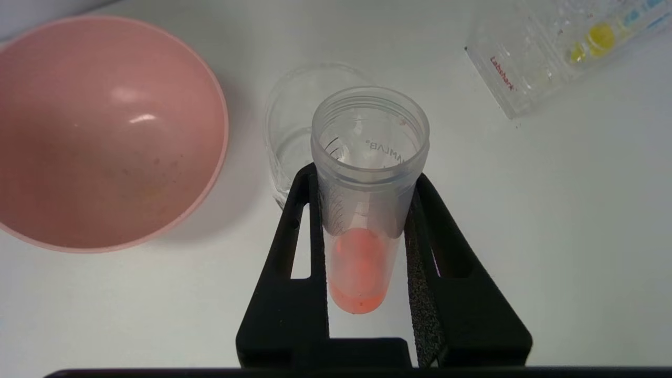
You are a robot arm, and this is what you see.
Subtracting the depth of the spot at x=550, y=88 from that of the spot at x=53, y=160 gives -0.114 m.
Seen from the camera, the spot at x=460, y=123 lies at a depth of 0.333 m.
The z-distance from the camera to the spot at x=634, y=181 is 0.356 m.
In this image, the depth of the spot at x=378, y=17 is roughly 0.336 m.
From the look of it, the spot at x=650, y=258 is 0.345 m from the camera.
